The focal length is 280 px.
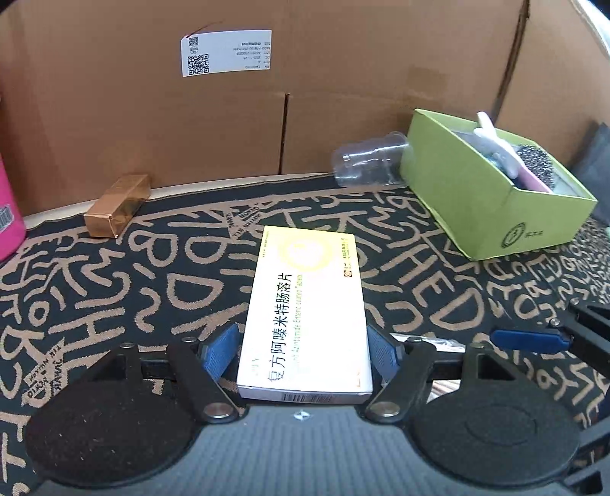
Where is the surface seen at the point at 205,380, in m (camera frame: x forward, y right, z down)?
(0.072, -0.028, 0.035)

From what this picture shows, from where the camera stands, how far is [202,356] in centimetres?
9.2

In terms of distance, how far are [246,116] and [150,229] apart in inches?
5.45

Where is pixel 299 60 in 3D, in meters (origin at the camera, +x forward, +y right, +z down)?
(0.218, -0.004, -0.186)

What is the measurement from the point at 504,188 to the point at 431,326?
0.418ft

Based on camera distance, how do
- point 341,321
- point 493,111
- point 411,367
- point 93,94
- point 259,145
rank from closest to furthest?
point 411,367
point 341,321
point 93,94
point 259,145
point 493,111

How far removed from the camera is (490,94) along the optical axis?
29.9 cm

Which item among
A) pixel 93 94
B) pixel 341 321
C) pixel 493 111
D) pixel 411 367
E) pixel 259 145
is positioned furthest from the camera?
pixel 493 111

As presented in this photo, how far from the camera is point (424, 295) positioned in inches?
7.81

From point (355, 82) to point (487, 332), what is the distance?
266 millimetres

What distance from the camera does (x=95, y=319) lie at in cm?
14.6

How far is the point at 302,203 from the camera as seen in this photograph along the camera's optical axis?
26.3cm

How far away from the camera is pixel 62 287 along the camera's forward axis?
155mm

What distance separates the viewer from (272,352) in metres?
0.12

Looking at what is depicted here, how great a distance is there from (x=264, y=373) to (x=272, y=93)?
0.792ft

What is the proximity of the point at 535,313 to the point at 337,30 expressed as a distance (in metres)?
0.33

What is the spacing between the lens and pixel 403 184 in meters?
0.32

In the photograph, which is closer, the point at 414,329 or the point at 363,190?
the point at 414,329

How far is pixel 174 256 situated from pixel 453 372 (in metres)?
0.19

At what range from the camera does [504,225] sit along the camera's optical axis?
204 millimetres

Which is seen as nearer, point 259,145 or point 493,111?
point 259,145

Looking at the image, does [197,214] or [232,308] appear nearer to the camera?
[232,308]

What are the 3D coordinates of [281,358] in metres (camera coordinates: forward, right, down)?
(0.121, -0.010, 0.045)
